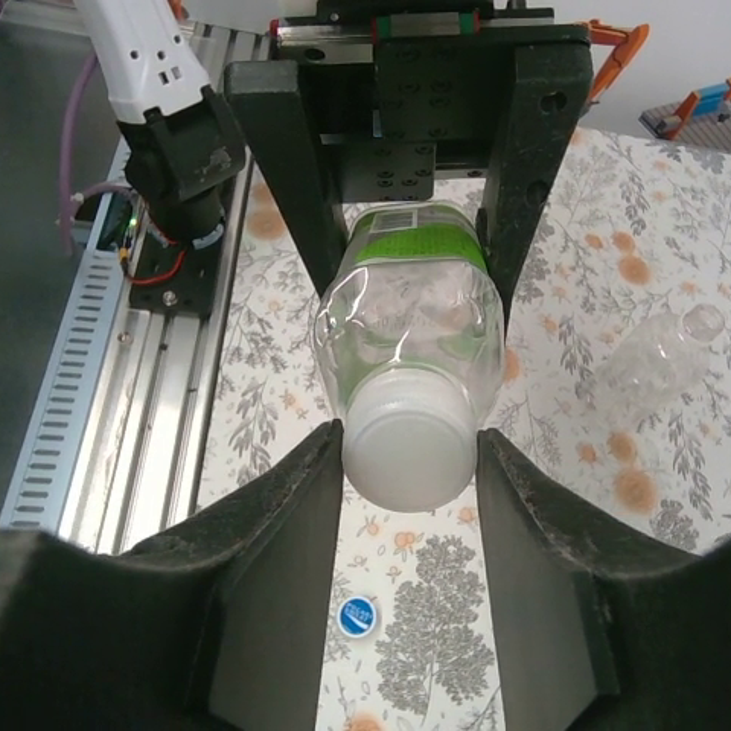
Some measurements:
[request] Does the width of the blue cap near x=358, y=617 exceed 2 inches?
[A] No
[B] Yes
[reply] [A] No
